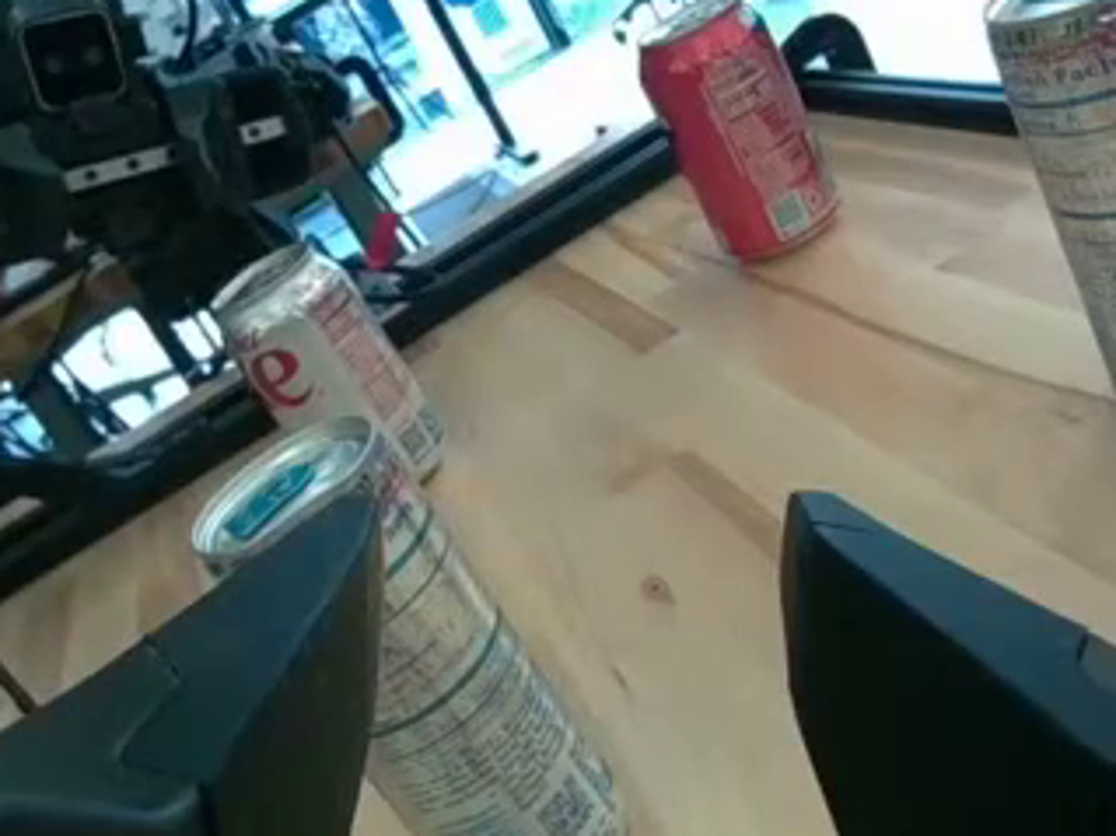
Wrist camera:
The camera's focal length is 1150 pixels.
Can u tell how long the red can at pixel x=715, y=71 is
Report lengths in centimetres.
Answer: Approx. 12.5 cm.
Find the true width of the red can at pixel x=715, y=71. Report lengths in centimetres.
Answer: Approx. 6.3 cm.
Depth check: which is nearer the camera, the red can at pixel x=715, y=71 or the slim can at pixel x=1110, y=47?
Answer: The slim can.
